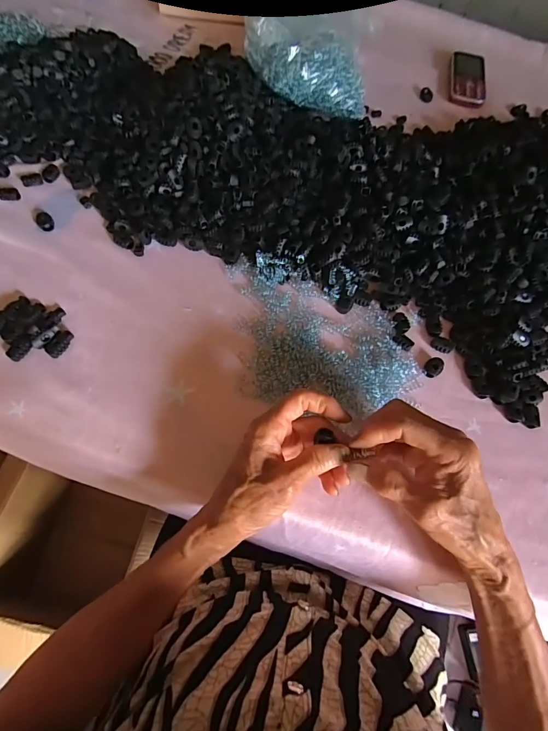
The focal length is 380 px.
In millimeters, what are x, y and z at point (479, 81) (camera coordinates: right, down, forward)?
(321, -443, 586)

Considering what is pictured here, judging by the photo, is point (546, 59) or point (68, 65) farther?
point (546, 59)

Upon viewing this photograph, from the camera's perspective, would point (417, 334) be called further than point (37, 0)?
No

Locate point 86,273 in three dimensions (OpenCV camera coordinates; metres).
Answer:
(-0.202, -0.099, 0.405)

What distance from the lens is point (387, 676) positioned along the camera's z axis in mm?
343

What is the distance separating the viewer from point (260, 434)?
0.28 m

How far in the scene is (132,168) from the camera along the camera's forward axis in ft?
1.45

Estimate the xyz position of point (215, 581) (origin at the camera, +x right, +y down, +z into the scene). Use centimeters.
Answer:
(-6.1, 22.4, 38.9)

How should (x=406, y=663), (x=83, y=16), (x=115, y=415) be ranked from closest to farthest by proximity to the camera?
1. (x=115, y=415)
2. (x=406, y=663)
3. (x=83, y=16)

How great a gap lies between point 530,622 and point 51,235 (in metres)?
0.57

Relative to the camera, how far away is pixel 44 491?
0.70 meters

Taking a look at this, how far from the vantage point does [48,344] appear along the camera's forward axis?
363 mm

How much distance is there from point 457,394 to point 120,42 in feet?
2.21

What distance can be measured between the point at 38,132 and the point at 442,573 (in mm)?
658

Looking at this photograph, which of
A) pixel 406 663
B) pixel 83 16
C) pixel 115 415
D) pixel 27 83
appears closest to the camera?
pixel 115 415

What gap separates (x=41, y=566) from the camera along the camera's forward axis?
69.5 centimetres

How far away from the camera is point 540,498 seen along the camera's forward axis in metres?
0.34

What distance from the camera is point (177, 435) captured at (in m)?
0.35

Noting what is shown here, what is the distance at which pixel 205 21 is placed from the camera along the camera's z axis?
0.64m

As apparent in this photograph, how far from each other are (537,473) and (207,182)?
0.46m

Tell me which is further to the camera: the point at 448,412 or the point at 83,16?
the point at 83,16

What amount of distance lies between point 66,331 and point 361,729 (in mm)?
415

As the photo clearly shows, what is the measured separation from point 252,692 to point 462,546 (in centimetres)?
18.3
